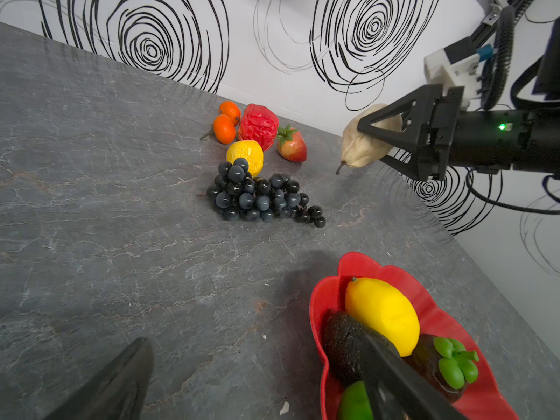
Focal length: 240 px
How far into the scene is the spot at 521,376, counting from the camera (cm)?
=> The depth is 41.3 cm.
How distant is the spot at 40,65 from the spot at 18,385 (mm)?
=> About 372 mm, straight-line.
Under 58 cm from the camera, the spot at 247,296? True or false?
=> true
